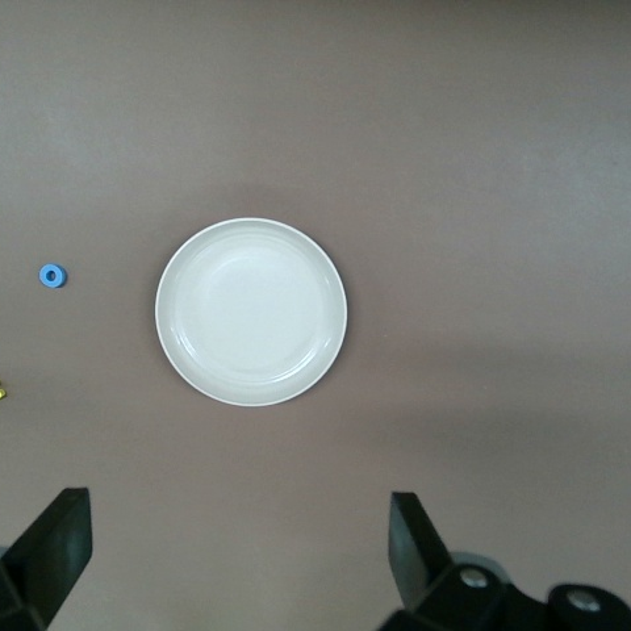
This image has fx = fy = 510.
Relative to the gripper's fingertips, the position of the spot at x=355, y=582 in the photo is lower.
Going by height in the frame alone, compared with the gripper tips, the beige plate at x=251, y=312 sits higher.
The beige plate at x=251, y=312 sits 38.9 centimeters from the gripper's fingertips.
